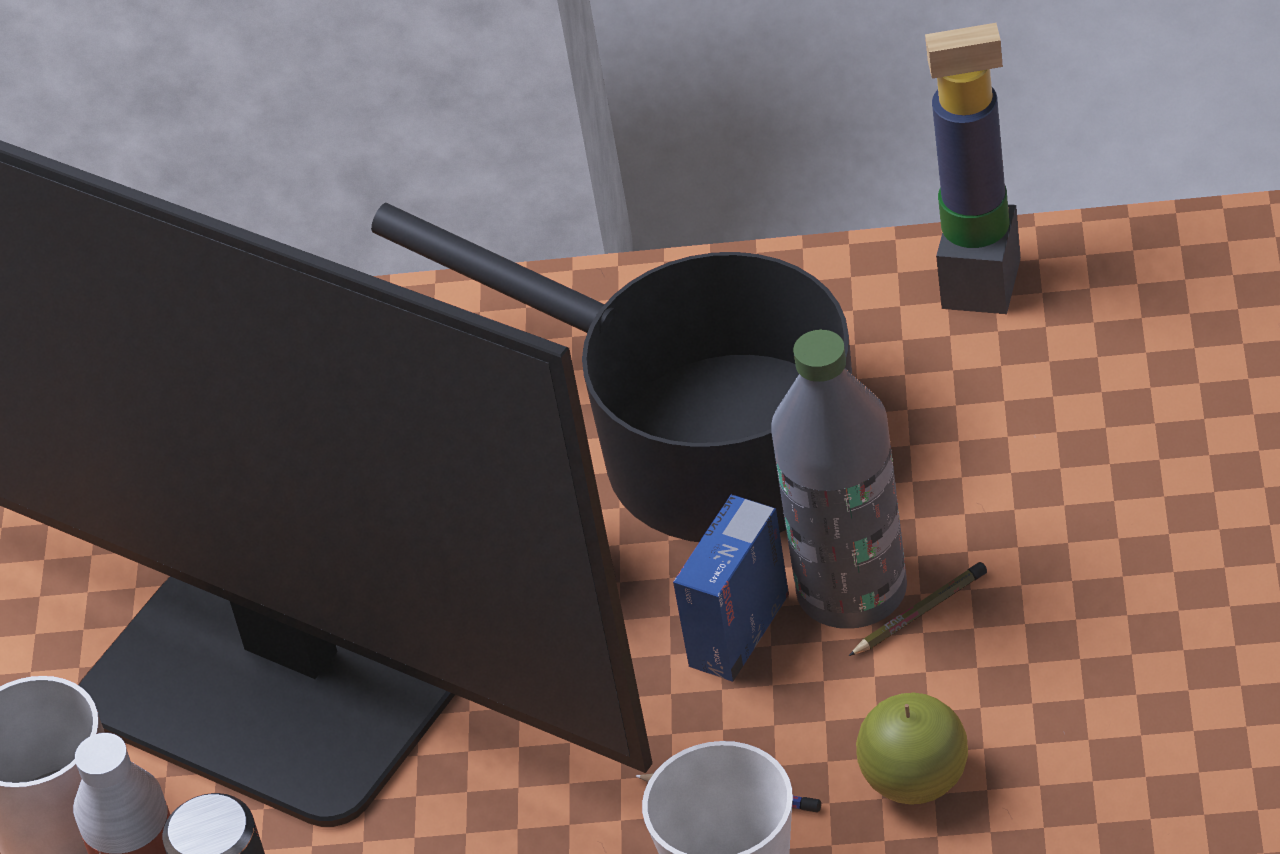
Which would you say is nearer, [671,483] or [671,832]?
[671,832]

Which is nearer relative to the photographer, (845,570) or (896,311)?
(845,570)

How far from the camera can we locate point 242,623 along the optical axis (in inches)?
101.64

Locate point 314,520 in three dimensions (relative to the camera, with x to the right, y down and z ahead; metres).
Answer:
(-0.191, 0.055, 2.420)

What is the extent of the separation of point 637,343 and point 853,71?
1.629 m

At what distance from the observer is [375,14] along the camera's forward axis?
361.0 cm

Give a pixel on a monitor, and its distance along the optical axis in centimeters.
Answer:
(301,495), 240.8 centimeters

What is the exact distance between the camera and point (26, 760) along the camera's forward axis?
8.362ft

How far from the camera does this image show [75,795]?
2467 mm

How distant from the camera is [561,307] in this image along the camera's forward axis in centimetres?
265.5

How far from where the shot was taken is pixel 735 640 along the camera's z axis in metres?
2.533

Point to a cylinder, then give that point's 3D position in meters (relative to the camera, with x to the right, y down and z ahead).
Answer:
(969, 158), at (0.211, -0.172, 2.647)

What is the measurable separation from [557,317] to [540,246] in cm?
116.4

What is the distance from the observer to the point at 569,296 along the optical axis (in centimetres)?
265.5

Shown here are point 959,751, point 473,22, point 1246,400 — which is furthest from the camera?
point 473,22

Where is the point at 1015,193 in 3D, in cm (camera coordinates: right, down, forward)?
(37.5, -23.3, 412.6)

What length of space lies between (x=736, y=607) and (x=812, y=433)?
133mm

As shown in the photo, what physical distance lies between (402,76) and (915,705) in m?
1.363

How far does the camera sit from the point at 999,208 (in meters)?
2.689
